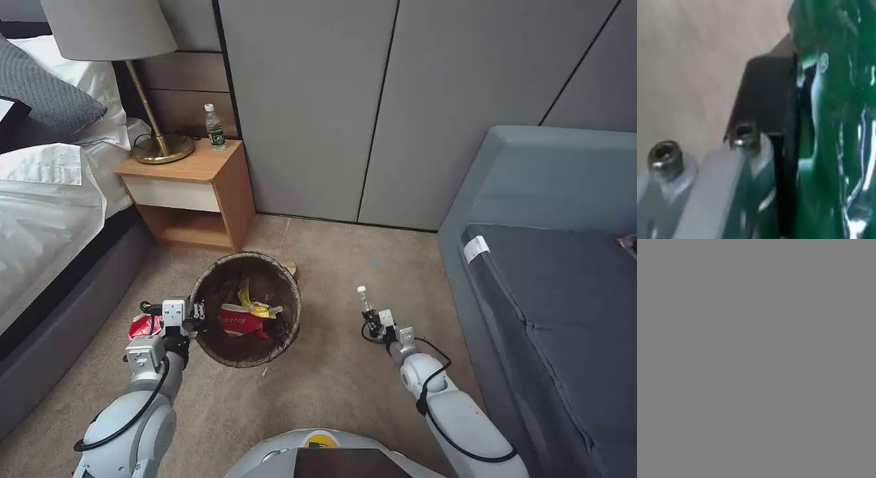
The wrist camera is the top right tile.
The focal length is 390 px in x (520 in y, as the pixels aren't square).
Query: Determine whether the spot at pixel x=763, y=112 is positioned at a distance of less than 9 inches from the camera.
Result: Yes
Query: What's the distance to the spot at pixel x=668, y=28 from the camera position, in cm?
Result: Its depth is about 29.5 centimetres.
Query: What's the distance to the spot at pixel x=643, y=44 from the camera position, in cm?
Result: The camera is 29.3 centimetres from the spot at pixel x=643, y=44.
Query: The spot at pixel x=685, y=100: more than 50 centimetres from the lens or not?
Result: No
